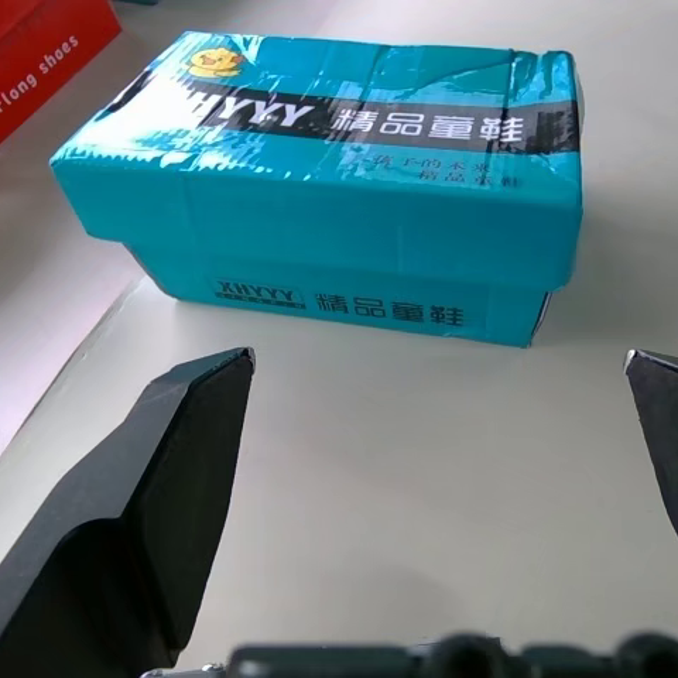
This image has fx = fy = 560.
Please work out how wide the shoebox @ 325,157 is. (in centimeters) Around 13.1cm across.
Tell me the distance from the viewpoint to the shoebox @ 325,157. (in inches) It's about 8.2in away.
